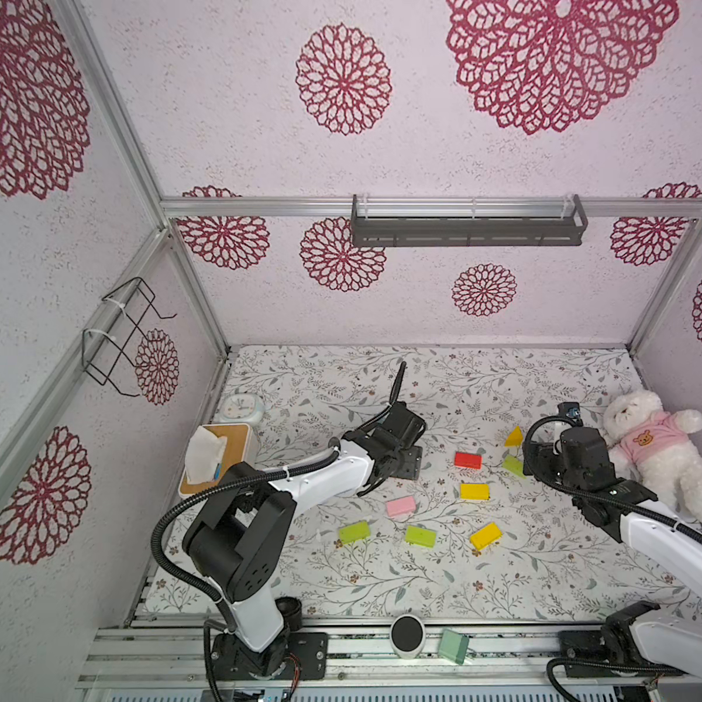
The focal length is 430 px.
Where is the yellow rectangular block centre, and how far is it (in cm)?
(467, 491), 96.5 cm
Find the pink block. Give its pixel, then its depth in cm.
(400, 505), 92.9 cm
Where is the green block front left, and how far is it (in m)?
(361, 530), 0.904 m
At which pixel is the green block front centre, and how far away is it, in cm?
(415, 535), 89.4 cm
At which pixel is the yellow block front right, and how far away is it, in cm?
(488, 534), 89.3 cm
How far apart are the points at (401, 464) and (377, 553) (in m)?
0.209
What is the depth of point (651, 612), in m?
0.662
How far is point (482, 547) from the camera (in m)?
0.873
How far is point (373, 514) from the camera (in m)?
0.928
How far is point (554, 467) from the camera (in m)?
0.757
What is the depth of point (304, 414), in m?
1.092
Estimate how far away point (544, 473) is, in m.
0.786
